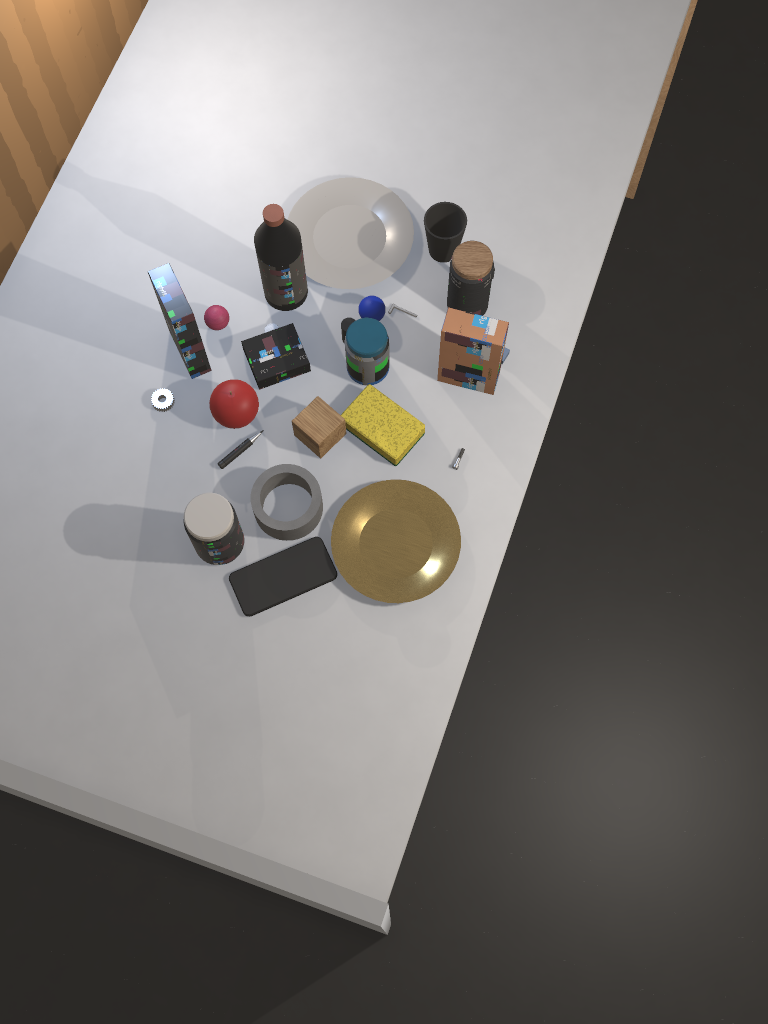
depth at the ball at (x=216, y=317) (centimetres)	189
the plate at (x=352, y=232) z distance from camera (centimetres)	198
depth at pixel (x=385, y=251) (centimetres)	196
